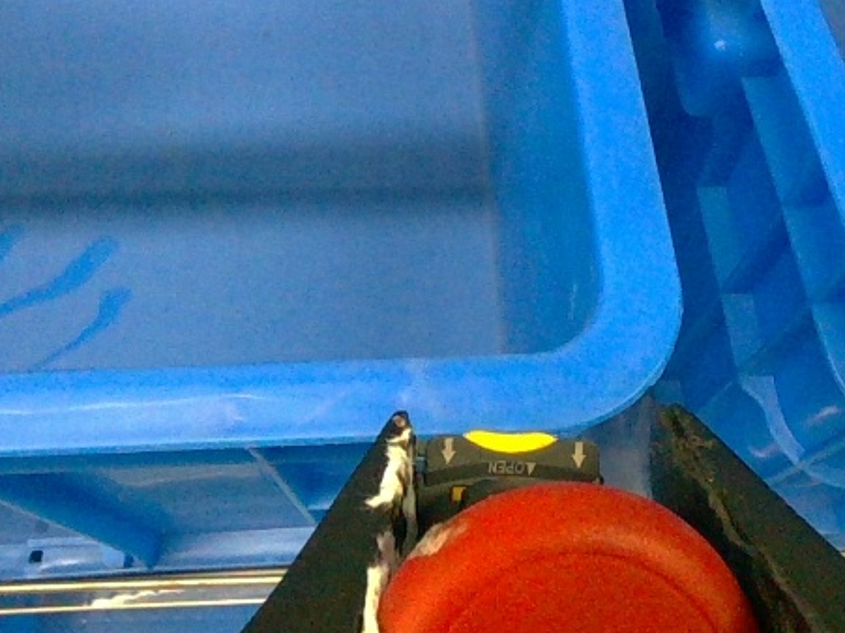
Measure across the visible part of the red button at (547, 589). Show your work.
True size ≈ 3.2 cm
Endpoints: (388, 589), (739, 589)
Size in the image = 739 - 388 = 351 px
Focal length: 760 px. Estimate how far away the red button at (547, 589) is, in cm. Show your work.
Depth = focal length × true size / size in the image = 760 × 3.2 / 351 = 6.9 cm
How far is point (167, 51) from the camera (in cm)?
39.0
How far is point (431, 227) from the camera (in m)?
0.34
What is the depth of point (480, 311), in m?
0.33
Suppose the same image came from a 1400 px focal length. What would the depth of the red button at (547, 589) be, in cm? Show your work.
Depth = focal length × true size / size in the image = 1400 × 3.2 / 351 = 12.8 cm
